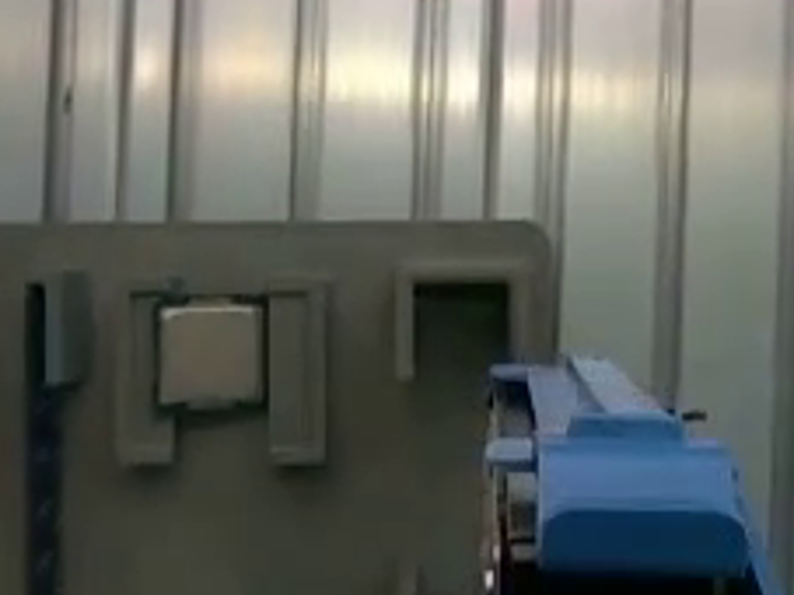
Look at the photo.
<question>Which side of the memory module, left or right, should a spoon go if it must sit between the memory module and the processor chip seen at (208, 358) in the picture?</question>
<answer>right</answer>
<question>Which direction, right or left, must x grow across the image so that the memory module gets a larger x than the processor chip seen at (208, 358)?</question>
<answer>left</answer>
<question>Plotting raw top-origin pixel (x, y) centers on a standard y-up chart, which point sits nearer the chart's top, the grey parts fixture or the processor chip seen at (208, 358)?</question>
<answer>the grey parts fixture</answer>
<question>Someone directly behind the camera, looking where it looks, wants to face the grey parts fixture. Should they turn right or left?</question>
<answer>left</answer>
